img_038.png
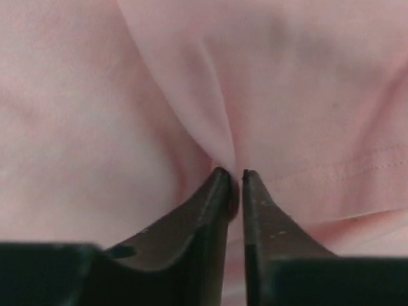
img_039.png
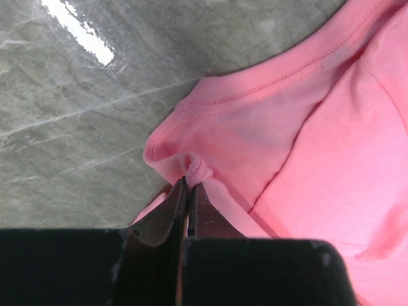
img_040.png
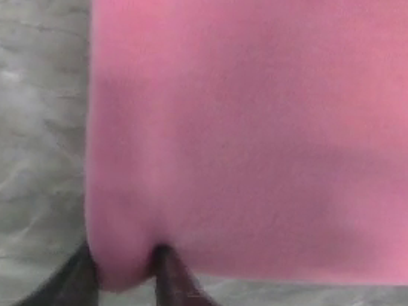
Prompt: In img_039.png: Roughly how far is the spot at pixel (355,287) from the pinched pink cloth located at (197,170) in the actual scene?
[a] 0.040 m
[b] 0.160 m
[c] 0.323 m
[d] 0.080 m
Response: c

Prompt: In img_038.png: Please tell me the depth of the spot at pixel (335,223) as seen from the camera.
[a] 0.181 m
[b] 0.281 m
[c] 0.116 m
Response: a

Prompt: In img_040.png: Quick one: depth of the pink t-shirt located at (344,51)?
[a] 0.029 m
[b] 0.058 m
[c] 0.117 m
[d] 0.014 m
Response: c

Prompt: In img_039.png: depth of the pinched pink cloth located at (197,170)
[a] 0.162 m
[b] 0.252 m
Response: a

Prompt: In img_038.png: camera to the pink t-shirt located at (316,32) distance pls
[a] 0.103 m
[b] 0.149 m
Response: b

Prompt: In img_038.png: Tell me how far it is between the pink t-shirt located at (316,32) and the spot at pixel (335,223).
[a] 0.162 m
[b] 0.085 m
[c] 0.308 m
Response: b

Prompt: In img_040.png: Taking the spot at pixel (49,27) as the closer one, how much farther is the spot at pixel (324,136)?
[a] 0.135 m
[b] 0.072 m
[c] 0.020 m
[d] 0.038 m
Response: c

